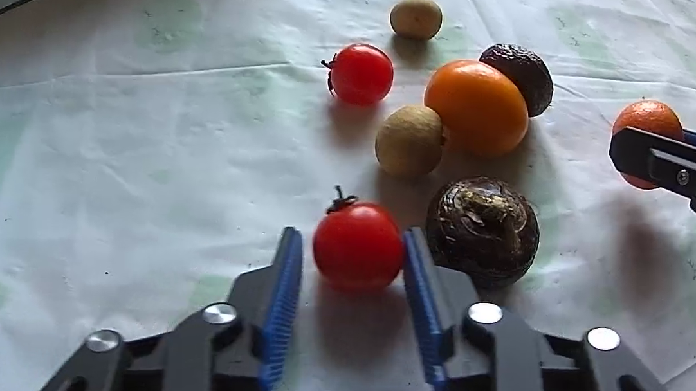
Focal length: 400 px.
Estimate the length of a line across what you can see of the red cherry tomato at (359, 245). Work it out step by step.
Real size ~ 2.9 cm
Edges: (336, 289), (381, 206)
Size in pixels = sqrt((381 - 336)**2 + (289 - 206)**2) = 94 px
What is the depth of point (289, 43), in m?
0.202
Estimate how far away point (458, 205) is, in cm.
12.6
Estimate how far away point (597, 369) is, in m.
0.055
